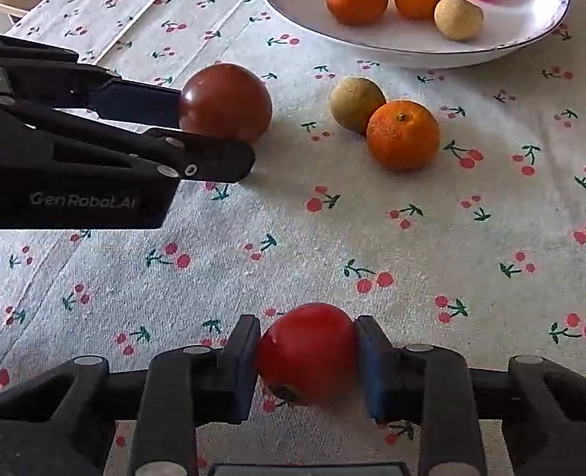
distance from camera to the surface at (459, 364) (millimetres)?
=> 90
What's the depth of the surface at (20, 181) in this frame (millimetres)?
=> 112
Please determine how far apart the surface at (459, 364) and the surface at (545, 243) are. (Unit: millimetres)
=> 114
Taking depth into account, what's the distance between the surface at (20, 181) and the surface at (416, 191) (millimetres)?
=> 152
